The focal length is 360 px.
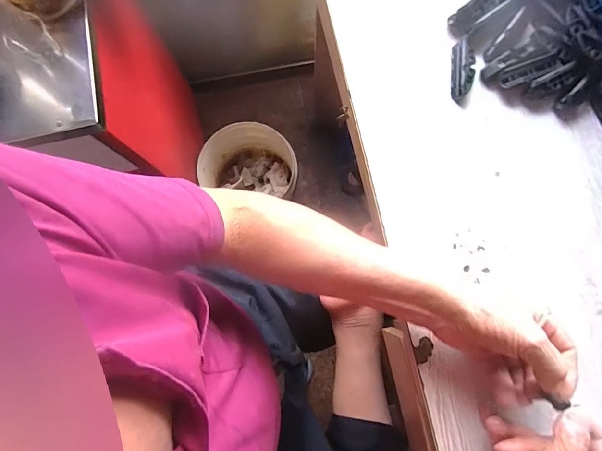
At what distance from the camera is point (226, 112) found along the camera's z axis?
4.047 feet

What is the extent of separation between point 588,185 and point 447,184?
0.15 m

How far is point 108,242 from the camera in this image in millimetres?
237

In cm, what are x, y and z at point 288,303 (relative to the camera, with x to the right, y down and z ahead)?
(-1.9, 11.8, 54.2)

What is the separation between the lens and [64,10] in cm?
51.8

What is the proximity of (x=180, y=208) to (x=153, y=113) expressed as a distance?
31.62 inches

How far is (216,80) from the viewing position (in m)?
1.21

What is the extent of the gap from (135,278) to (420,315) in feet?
0.79

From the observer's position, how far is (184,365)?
25.0 cm

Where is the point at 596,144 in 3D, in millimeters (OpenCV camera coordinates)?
(334, -91, 406)

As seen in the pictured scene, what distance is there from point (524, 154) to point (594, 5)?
182 millimetres

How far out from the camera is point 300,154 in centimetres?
122.8

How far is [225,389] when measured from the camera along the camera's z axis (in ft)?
1.09

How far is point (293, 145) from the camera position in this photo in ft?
4.03

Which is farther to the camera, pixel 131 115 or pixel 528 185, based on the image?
pixel 131 115

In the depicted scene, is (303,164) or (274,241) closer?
(274,241)

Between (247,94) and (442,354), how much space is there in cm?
109.7

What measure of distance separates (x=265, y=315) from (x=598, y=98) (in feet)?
1.55

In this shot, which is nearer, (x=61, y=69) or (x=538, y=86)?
(x=538, y=86)

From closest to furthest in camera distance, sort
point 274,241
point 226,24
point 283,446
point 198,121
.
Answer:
point 274,241 → point 283,446 → point 226,24 → point 198,121

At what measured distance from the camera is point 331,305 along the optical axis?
53.7 centimetres

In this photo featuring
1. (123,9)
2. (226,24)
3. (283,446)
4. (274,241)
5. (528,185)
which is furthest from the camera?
(226,24)

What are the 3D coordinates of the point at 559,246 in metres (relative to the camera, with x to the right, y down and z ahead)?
(0.277, 0.022, 0.386)
